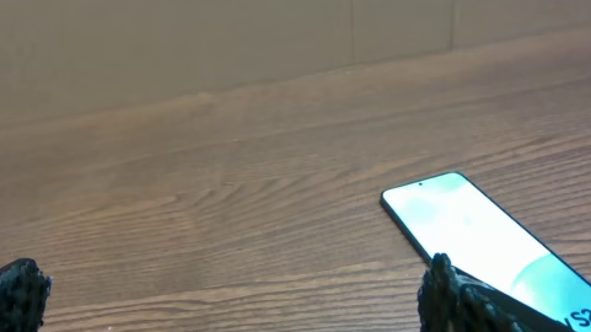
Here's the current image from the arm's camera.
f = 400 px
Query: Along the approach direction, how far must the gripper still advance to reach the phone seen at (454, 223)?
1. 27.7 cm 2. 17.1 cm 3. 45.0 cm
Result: 2
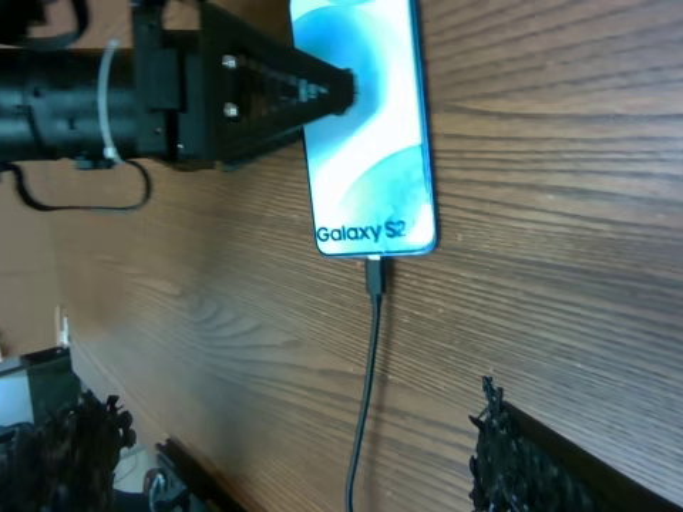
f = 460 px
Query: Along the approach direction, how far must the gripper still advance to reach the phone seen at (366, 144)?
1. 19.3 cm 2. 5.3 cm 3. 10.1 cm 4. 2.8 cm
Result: 1
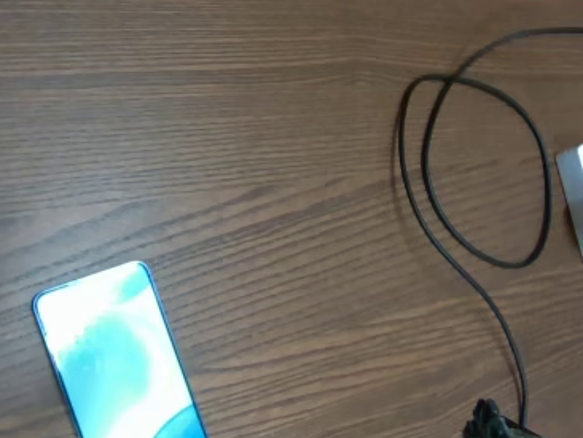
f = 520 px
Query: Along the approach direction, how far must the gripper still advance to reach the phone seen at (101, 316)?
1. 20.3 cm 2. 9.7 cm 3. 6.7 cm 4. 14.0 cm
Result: 1
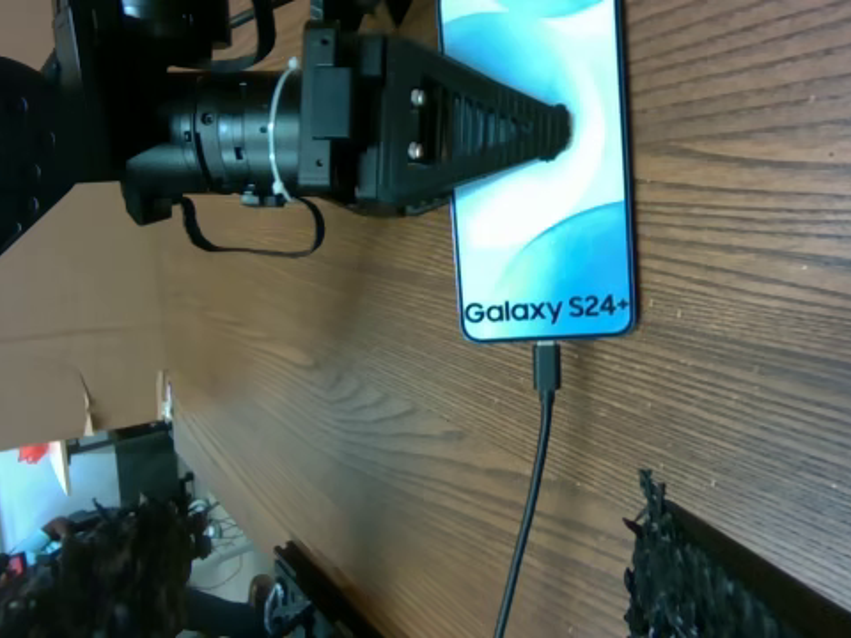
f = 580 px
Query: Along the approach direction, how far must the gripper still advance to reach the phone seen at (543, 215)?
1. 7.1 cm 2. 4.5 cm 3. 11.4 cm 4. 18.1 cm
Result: 4
